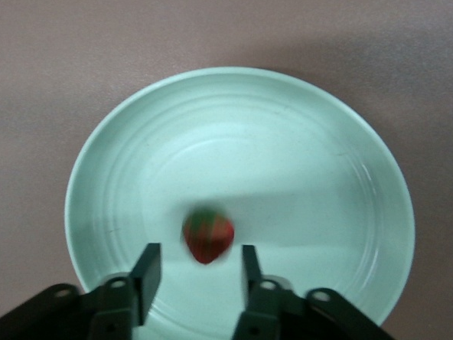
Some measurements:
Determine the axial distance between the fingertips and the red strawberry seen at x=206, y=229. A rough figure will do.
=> 2 cm
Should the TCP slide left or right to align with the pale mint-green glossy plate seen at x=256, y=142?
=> right
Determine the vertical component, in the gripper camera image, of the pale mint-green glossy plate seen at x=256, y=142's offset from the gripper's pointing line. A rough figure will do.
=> up by 7 cm
